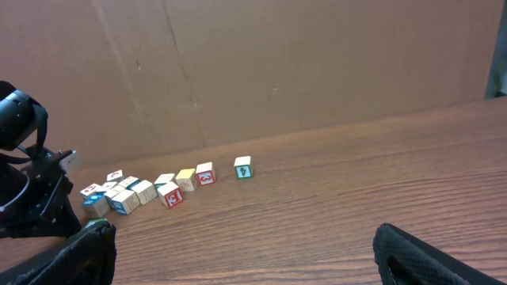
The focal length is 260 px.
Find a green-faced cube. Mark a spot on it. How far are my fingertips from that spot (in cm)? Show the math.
Where the fingertips would meet: pixel (250, 235), depth: about 9.5 cm
Green-faced cube: pixel (243, 170), depth: about 47.8 cm
Ahead = object depth - fingertip depth = 47.8 - 9.5 = 38.3 cm
Right of the fingertips: about -1.4 cm
Down from the fingertips: about 1.9 cm
Straight-line distance = sqrt(ahead^2 + right^2 + down^2) = sqrt(38.3^2 + (-1.4)^2 + 1.9^2) = 38.4 cm
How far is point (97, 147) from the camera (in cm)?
67.0
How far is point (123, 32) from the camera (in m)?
0.543
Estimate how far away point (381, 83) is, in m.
0.576
